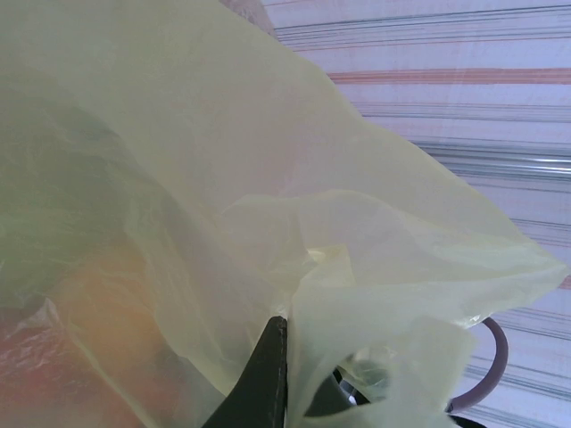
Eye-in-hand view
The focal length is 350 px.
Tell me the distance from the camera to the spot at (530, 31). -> Estimated at 18.3 in.
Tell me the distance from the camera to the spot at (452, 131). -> Estimated at 29.6 in.
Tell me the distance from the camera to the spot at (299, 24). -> Estimated at 20.9 in.
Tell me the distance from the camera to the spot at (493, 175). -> Estimated at 31.8 in.
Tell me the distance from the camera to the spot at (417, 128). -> Estimated at 30.4 in.
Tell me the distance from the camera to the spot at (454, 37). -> Estimated at 19.6 in.
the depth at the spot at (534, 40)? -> Close to 18.8 in.
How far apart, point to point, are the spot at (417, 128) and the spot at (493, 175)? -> Roughly 8.7 in in a straight line.
